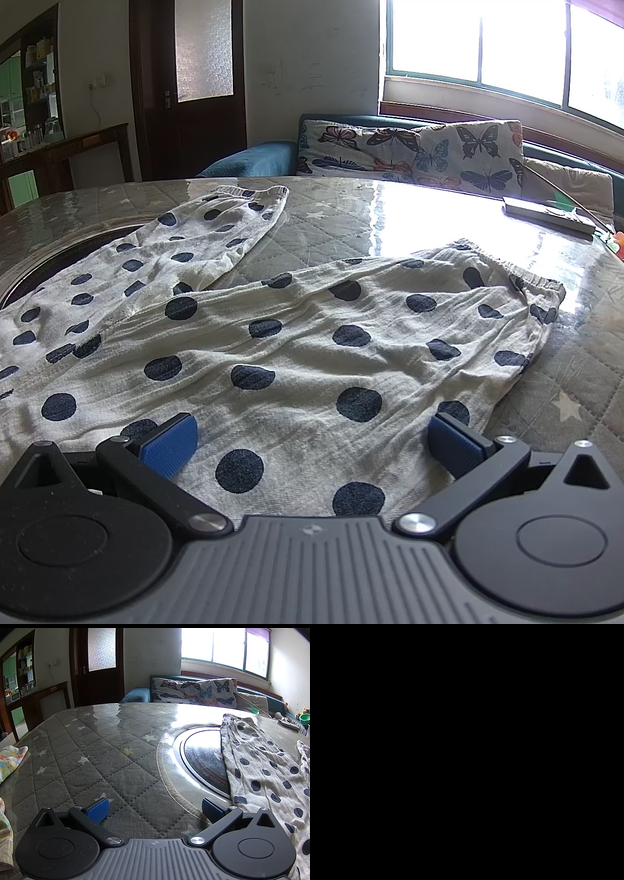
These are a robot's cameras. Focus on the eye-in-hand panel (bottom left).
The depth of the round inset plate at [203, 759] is 21.5 centimetres.
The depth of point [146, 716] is 35.4 centimetres.
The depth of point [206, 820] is 13.0 centimetres.
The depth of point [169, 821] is 13.2 centimetres.
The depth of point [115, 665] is 172.8 centimetres.
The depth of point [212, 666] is 190.4 centimetres.
